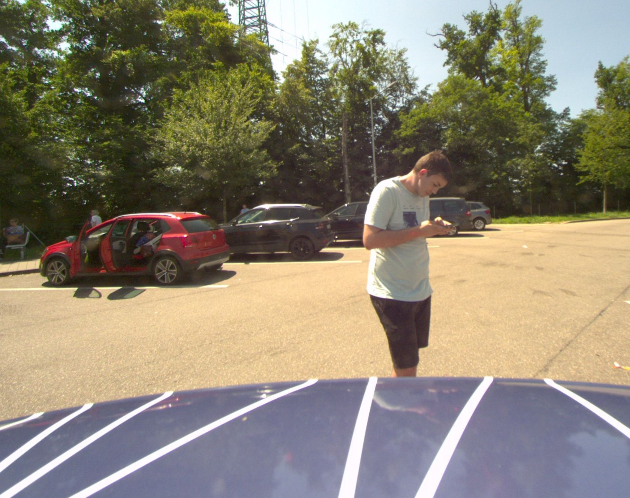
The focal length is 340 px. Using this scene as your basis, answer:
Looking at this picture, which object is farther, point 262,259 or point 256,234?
point 262,259

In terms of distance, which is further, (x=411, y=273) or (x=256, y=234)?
(x=256, y=234)

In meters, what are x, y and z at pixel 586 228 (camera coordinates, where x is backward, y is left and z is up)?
(-15.66, -14.23, 0.96)

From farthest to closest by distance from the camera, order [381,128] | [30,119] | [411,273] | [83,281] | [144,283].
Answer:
[381,128], [30,119], [144,283], [83,281], [411,273]

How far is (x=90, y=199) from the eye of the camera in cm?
2145

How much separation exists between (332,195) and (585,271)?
19.7m

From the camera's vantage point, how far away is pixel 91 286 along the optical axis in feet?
29.0

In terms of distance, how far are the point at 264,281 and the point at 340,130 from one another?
25.5m

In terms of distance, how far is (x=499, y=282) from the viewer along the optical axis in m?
6.48

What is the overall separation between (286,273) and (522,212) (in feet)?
98.1

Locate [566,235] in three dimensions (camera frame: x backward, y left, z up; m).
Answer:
(-13.16, -10.95, 0.49)

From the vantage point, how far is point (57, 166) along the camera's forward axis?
47.8ft

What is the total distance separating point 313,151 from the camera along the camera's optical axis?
24341mm

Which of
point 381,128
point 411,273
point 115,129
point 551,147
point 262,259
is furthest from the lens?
point 551,147

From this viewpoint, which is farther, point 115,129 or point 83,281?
point 115,129

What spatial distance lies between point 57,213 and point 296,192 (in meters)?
13.1

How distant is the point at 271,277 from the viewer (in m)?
8.55

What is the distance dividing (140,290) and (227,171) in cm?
1004

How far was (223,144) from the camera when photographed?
52.8 ft

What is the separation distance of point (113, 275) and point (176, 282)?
4.62ft

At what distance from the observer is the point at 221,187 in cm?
1843

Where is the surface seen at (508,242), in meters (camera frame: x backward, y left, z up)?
(-12.08, -7.47, 0.19)

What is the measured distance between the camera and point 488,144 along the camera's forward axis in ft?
78.4
